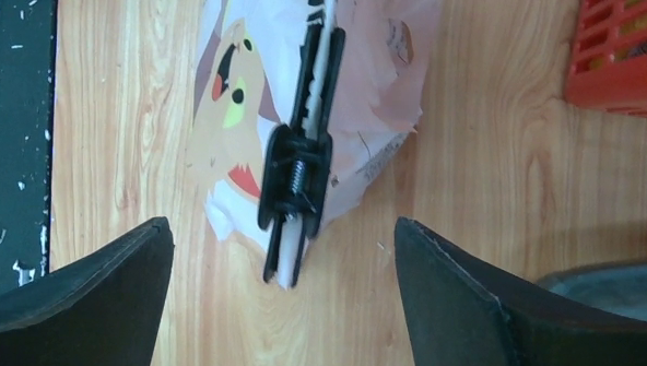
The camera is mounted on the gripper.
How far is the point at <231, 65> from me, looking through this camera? 22.8 cm
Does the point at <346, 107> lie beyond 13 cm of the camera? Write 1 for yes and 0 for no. 1
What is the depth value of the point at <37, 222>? 34.0 cm
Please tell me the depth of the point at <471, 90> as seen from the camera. 34.5 cm
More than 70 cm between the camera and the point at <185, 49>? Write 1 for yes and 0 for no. 0
